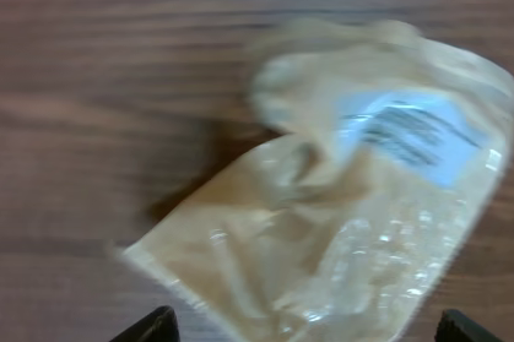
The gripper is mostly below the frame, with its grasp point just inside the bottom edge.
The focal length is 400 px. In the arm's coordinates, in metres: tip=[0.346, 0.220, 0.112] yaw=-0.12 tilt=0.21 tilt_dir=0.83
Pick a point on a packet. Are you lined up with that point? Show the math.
Packet: at (304, 248)
Going straight down, the gripper lands at: (284, 215)
Offset right in the picture ≈ 0.009 m
Offset up in the picture ≈ -0.013 m
Picture right, in the arm's axes = (cos(yaw), sin(yaw)) = (cos(-0.12), sin(-0.12)) = (0.993, -0.120)
Picture up, in the arm's axes = (-sin(yaw), cos(yaw)) = (0.120, 0.993)
Move = offset right * picture right + offset up * picture up = 0.009 * (0.993, -0.120) + (-0.013) * (0.120, 0.993) = (0.007, -0.014) m
Target = tip + move = (0.346, 0.220) + (0.007, -0.014) = (0.353, 0.206) m
Distance to move = sqrt(0.007^2 + (-0.014)^2) = 0.016 m
Lined up (within 0.02 m)? 0.016 < 0.02, so yes
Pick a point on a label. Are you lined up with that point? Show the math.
Label: at (411, 124)
Going straight down, the gripper lands at: (284, 215)
Offset right in the picture ≈ 0.052 m
Offset up in the picture ≈ 0.039 m
Picture right, in the arm's axes = (cos(yaw), sin(yaw)) = (cos(-0.12), sin(-0.12)) = (0.993, -0.120)
Picture up, in the arm's axes = (-sin(yaw), cos(yaw)) = (0.120, 0.993)
Move = offset right * picture right + offset up * picture up = 0.052 * (0.993, -0.120) + 0.039 * (0.120, 0.993) = (0.056, 0.032) m
Target = tip + move = (0.346, 0.220) + (0.056, 0.032) = (0.402, 0.252) m
Distance to move = sqrt(0.056^2 + 0.032^2) = 0.064 m
Lined up (within 0.02 m)? 0.064 >= 0.02, so no
